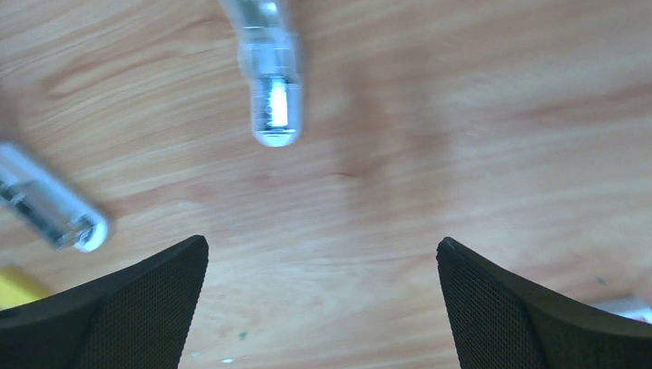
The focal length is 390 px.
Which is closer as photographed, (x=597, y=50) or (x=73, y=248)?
(x=597, y=50)

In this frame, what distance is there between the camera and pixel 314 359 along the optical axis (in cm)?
27.2

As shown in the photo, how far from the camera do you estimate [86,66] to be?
10.74 inches

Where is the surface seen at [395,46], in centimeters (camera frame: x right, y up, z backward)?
(4.1, 8.0, -23.0)

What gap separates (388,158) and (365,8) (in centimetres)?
8.9

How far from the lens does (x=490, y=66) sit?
0.220m

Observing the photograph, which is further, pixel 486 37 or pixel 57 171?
pixel 57 171

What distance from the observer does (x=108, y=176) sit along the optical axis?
0.283m

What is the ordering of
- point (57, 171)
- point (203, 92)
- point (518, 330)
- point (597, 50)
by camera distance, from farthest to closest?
1. point (57, 171)
2. point (203, 92)
3. point (597, 50)
4. point (518, 330)

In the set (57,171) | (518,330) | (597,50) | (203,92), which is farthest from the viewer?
(57,171)

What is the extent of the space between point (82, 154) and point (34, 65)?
70mm

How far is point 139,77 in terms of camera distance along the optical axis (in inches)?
10.46

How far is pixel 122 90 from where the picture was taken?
27.0 cm

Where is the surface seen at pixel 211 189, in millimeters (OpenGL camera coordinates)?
(-77, -3, -268)

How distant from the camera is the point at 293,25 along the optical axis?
0.240 metres

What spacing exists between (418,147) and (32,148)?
0.277 m

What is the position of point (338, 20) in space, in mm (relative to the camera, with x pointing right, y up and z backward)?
(8, 97, -234)

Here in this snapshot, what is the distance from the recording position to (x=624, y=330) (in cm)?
6.0

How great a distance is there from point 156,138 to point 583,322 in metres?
0.265

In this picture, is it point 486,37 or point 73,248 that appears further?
point 73,248

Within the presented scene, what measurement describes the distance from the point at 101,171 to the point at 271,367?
186 millimetres

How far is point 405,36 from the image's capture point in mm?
227

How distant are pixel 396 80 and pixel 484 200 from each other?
8.9 centimetres
